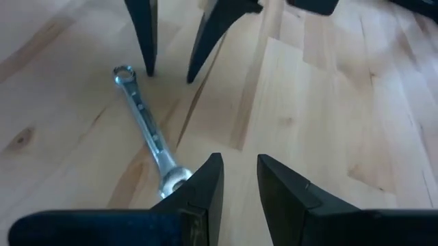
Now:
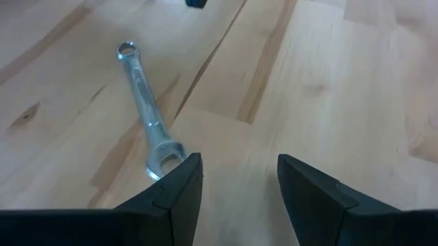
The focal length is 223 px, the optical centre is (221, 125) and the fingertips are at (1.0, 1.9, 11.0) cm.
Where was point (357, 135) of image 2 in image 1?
[316, 160]
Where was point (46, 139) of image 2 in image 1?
[50, 164]
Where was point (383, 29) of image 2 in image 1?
[329, 73]
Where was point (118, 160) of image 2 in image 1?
[131, 185]
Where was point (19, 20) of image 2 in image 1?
out of view
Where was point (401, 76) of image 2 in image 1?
[341, 114]
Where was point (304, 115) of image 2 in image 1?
[279, 144]
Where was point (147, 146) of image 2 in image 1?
[157, 171]
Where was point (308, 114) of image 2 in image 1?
[283, 142]
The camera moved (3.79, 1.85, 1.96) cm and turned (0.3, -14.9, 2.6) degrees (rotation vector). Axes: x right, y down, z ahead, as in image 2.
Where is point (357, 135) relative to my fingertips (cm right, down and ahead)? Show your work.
Match in image 1: (316, 160)
Lens distortion: small
With the camera's turn undone = (316, 160) rotated by (-0.3, 14.9, -2.6) degrees = (397, 161)
Disparity in x = 397 - 357 = 40 px
Pixels from centre = 397 - 221 = 176 px
Depth = (focal length × move right - pixels from centre × move ahead) / disparity = (223 × 3.79 - 176 × 1.96) / 40 = (845.17 - 344.96) / 40 = 500.21 / 40 = 12.5 cm
Right of the camera ≈ 7.8 cm
Down from the camera ≈ 0.6 cm
From the fingertips = (right, down, depth) - fingertips = (7.8, 0.6, 12.5) - (1.0, 1.9, 11.0) = (6.8, -1.3, 1.5) cm
Would closing now pinch that exact spot? no
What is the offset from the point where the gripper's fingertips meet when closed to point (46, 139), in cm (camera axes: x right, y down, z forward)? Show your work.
Match in image 1: (50, 164)
Lens distortion: small
With the camera's turn undone = (50, 164) rotated by (-0.3, 14.9, -2.6) degrees = (130, 165)
Disparity in x = 130 - 46 = 84 px
Pixels from centre = 130 - 221 = -91 px
Depth = (focal length × move right - pixels from centre × move ahead) / disparity = (223 × 3.79 - (-91) × 1.96) / 84 = (845.17 - (-178.36)) / 84 = 1023.53 / 84 = 12.2 cm
Right of the camera = (x - centre x) × depth / focal length = (46 - 221) × 12.2 / 223 = -9.6 cm
Down from the camera = (y - centre y) × depth / focal length = (139 - 125) × 12.2 / 223 = 0.8 cm
From the fingertips = (right, down, depth) - fingertips = (-9.6, 0.8, 12.2) - (1.0, 1.9, 11.0) = (-10.6, -1.1, 1.2) cm
Would closing now pinch that exact spot? no
